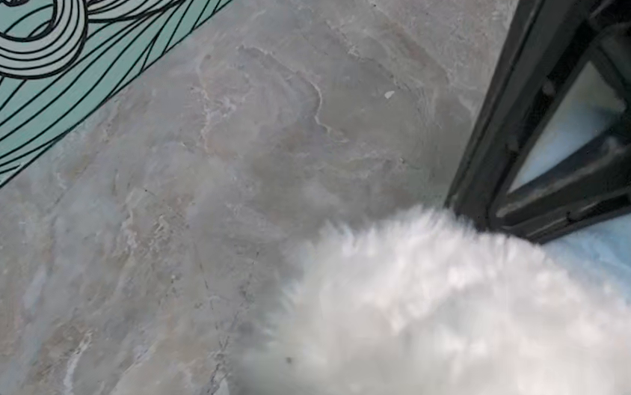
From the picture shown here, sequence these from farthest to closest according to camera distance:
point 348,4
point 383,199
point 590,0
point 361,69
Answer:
point 348,4 → point 361,69 → point 383,199 → point 590,0

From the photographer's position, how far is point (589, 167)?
123 millimetres

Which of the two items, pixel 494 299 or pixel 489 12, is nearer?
pixel 494 299

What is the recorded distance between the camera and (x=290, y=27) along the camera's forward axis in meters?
0.53

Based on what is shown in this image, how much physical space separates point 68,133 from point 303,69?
24.6cm

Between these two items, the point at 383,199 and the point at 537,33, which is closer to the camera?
the point at 537,33

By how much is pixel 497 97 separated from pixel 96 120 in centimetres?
46.6

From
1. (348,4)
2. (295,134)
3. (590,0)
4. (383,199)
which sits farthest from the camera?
(348,4)

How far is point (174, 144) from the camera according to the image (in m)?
0.46

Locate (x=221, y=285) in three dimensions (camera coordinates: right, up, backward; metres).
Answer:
(-0.056, -0.054, -0.342)

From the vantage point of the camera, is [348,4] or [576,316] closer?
[576,316]

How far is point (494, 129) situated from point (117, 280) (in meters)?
0.32

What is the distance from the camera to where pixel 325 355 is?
3.92 inches

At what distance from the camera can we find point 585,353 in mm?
88

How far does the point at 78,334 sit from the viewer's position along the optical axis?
0.36m

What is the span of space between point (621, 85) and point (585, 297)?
0.174 feet

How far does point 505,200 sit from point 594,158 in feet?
0.09

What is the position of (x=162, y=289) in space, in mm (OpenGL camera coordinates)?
(-94, -59, -358)

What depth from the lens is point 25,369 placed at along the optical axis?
0.35m

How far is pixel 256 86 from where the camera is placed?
0.48 m

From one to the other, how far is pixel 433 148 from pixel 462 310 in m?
0.27

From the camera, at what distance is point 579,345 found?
0.294 feet

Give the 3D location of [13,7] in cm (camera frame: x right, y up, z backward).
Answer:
(-24.2, 14.4, -52.5)
